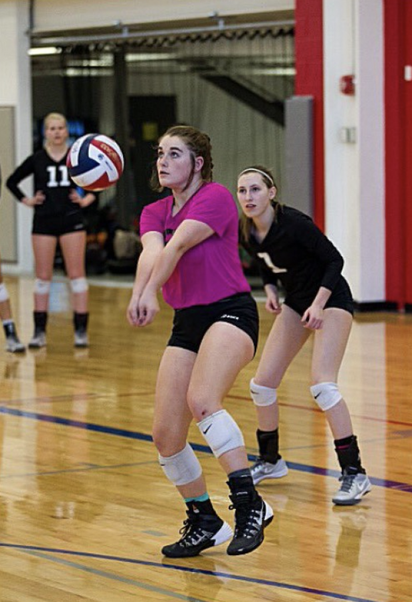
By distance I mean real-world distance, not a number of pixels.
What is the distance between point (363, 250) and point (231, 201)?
16923 millimetres

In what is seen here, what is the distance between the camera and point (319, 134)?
2708 centimetres

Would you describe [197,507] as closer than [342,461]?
Yes

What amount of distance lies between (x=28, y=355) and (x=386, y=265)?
256 inches

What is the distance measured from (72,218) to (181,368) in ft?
38.2

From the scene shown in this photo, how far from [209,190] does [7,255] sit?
2774 cm

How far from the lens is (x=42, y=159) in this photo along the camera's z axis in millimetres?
21078

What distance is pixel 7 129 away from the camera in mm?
36562

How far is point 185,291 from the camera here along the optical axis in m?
9.58

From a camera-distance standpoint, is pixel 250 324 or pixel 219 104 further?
pixel 219 104

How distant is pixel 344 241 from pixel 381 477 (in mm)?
14434

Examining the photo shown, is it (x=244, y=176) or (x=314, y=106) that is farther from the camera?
(x=314, y=106)

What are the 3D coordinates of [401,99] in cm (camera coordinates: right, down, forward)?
(203, -209, 2625)

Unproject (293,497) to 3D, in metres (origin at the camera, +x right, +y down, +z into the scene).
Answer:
(0.40, 0.91, 11.62)

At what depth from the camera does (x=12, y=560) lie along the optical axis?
31.5 ft

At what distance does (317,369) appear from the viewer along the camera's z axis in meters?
11.7

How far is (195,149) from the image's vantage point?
31.4 ft

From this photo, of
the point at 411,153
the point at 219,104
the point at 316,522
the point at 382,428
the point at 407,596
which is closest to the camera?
the point at 407,596

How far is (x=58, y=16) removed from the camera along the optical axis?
115 feet

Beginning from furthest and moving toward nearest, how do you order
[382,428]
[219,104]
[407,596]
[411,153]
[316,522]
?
[219,104] > [411,153] > [382,428] > [316,522] > [407,596]

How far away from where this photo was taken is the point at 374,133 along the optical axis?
26.3m

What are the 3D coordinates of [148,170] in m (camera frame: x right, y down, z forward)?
(-0.84, -1.88, 36.56)

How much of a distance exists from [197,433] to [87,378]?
4.22 m
